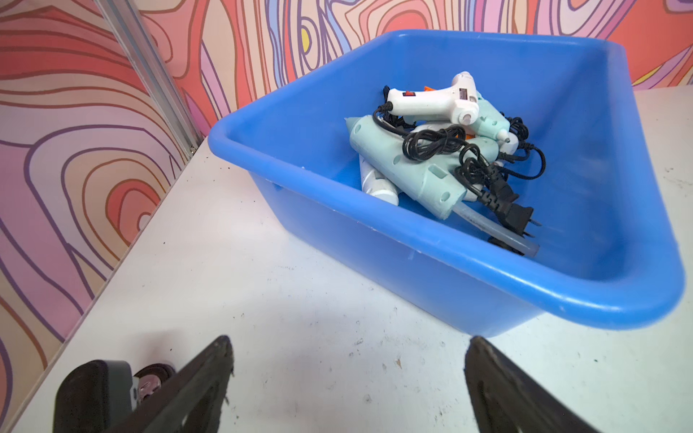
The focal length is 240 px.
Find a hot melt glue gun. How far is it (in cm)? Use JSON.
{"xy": [448, 104], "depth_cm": 29.2}
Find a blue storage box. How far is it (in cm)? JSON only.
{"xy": [605, 291], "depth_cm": 9.2}
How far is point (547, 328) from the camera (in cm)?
20.1
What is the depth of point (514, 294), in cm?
10.2
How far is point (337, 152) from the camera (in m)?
0.36
